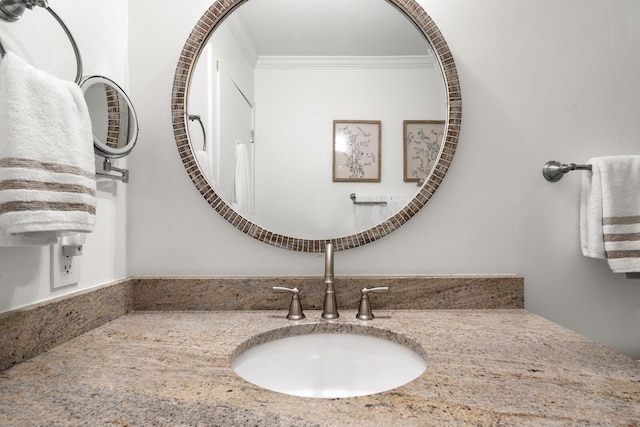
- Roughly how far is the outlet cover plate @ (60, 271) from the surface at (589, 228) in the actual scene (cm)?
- 147.0 cm.
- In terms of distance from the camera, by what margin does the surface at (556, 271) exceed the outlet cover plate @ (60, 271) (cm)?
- 29.3 cm.
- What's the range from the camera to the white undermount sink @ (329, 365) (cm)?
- 118.5 cm.
